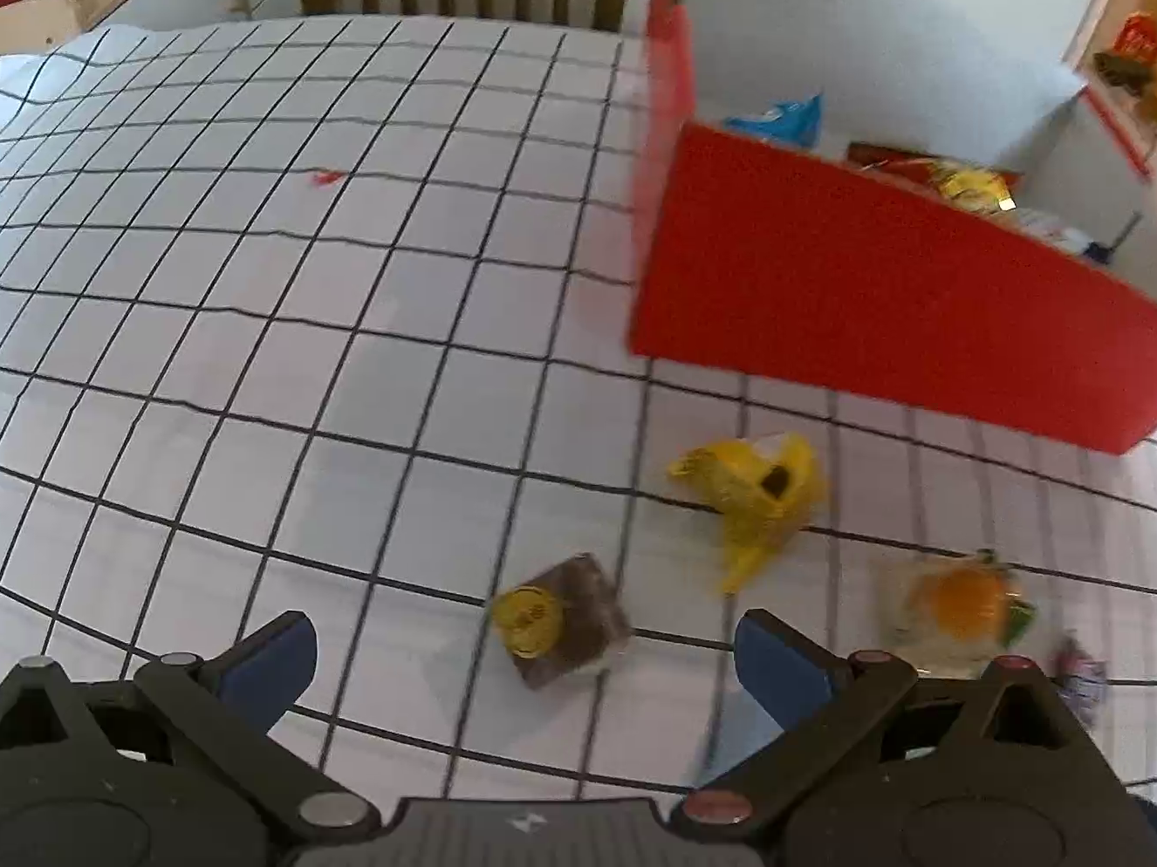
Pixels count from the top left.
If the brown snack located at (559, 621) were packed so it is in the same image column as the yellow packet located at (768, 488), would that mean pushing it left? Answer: No.
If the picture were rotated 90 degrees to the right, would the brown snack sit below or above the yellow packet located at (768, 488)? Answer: Above.
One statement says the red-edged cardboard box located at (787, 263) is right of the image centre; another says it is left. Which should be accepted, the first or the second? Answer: The first.
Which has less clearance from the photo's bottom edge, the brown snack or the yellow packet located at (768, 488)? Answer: The brown snack.
